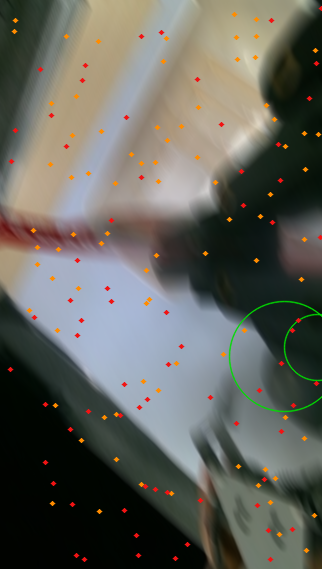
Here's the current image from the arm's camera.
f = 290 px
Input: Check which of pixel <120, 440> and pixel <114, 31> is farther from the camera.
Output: pixel <120, 440>
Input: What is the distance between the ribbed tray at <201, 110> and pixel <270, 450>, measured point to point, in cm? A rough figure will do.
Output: approximately 44 centimeters
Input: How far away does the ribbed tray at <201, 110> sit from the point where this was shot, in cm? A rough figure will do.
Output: approximately 31 centimeters
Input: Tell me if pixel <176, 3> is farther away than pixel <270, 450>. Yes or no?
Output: no
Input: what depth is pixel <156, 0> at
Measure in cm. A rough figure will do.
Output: approximately 33 centimeters
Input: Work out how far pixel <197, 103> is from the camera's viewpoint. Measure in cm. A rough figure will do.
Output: approximately 31 centimeters
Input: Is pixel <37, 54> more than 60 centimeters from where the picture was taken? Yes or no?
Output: yes
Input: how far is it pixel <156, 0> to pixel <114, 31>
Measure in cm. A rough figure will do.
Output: approximately 6 centimeters
